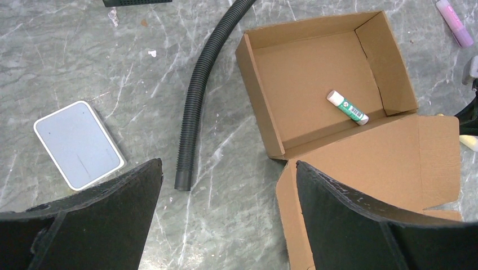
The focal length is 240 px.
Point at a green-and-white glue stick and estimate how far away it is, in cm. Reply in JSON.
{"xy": [336, 98], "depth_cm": 41.3}
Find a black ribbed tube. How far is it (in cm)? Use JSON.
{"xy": [220, 32], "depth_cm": 37.8}
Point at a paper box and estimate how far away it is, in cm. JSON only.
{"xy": [392, 157], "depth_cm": 39.8}
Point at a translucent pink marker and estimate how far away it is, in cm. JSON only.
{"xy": [463, 37], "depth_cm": 52.0}
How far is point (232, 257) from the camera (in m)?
0.360
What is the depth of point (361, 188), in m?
0.384
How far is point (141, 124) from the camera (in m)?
0.353
